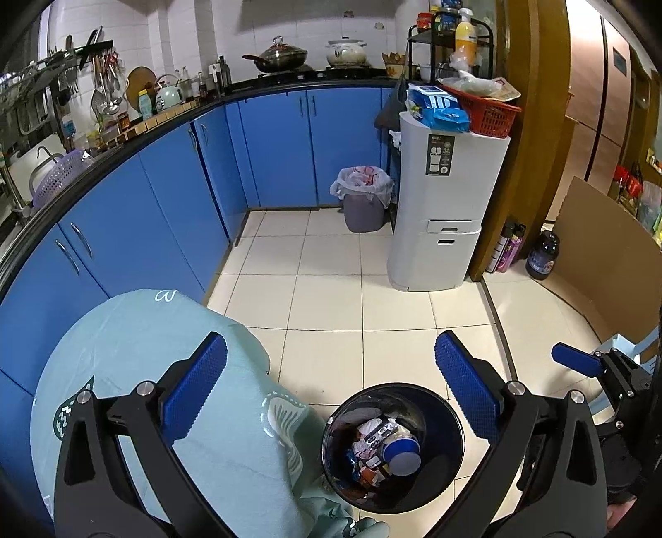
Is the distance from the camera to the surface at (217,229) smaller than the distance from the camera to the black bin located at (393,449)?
No
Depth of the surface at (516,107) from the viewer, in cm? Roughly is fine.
47
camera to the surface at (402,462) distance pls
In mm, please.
403
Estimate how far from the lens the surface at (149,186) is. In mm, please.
671
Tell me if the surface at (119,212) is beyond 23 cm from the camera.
Yes
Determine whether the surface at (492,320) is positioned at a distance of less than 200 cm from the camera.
Yes
